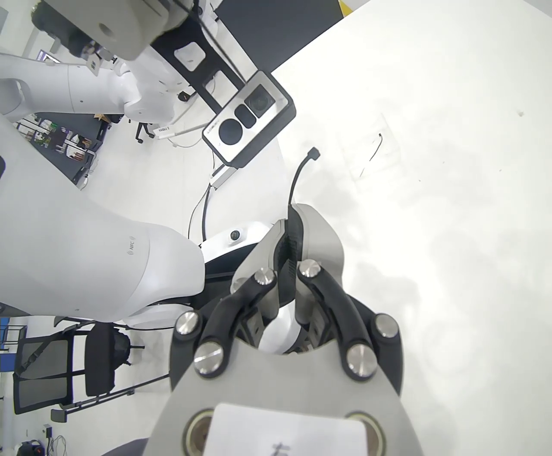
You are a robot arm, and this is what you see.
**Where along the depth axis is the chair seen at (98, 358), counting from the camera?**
124.0 cm.

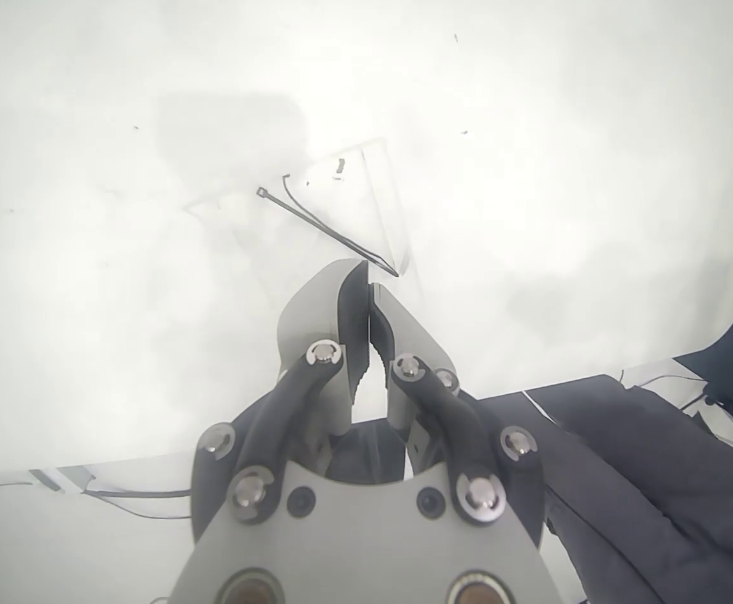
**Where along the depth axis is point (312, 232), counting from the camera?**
18.2 cm.

